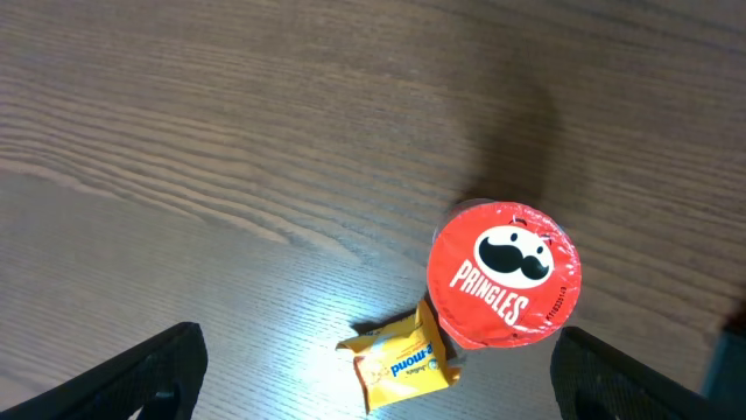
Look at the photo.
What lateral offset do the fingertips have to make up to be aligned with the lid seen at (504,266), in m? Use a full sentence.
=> Taken left-right from the claw, the lid seen at (504,266) is located 0.062 m to the right.
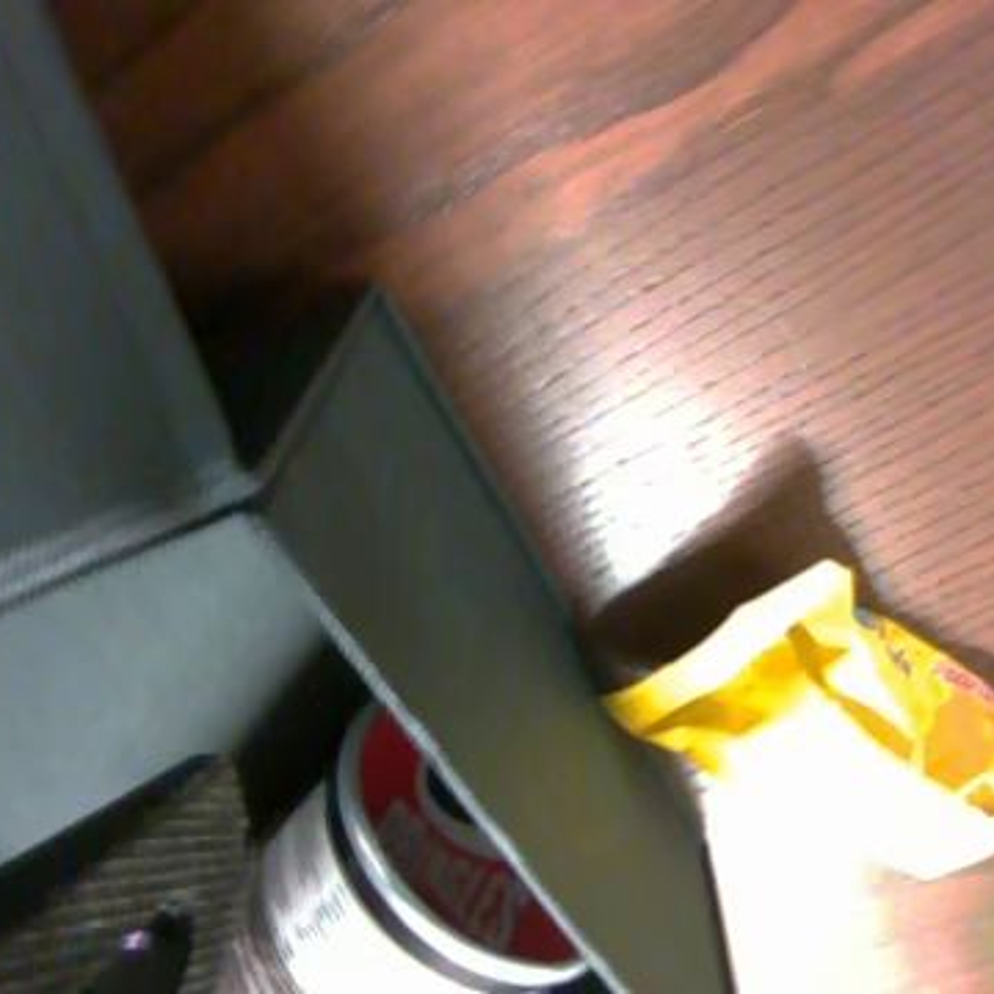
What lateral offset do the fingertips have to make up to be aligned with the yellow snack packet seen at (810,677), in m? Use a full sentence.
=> Taken left-right from the claw, the yellow snack packet seen at (810,677) is located 0.040 m to the right.
